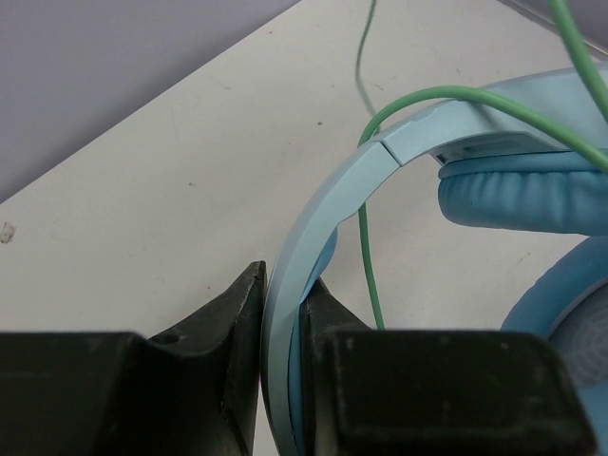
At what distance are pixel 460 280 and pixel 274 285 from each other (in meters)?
0.41

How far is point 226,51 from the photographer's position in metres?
0.62

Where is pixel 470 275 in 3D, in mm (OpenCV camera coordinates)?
(214, 55, 458)

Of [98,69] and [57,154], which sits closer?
[98,69]

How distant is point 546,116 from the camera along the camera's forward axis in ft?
0.33

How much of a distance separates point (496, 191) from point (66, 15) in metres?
0.52

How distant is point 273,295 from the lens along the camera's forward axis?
4.29 inches

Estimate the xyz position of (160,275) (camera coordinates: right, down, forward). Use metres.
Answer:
(-0.178, 0.056, 0.483)

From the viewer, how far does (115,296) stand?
0.48 meters

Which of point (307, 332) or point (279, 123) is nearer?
point (307, 332)

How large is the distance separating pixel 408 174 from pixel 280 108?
0.21 metres

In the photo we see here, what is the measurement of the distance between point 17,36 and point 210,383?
531 millimetres

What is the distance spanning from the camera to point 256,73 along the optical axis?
0.59 metres

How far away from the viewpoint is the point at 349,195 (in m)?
0.10

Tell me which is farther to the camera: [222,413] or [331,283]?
[331,283]

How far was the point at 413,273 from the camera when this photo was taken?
0.46 metres

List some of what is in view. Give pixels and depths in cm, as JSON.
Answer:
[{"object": "headband", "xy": [323, 209], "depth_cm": 10.3}]

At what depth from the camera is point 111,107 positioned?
1.840ft
